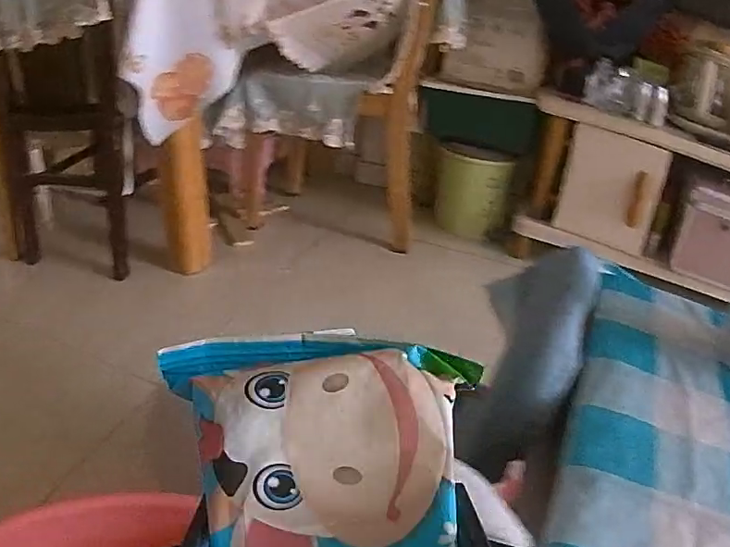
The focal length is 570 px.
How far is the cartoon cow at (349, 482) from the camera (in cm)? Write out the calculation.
True span ≈ 4.6 cm
Endpoints: (209, 505), (449, 467)
Span in the image = √((449 − 209)² + (505 − 467)²) = 243 px
Distance from the camera = focal length × true span / span in the image = 570 × 4.6 / 243 = 10.8 cm
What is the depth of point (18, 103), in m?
1.102
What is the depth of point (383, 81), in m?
1.155
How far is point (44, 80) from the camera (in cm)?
104.3
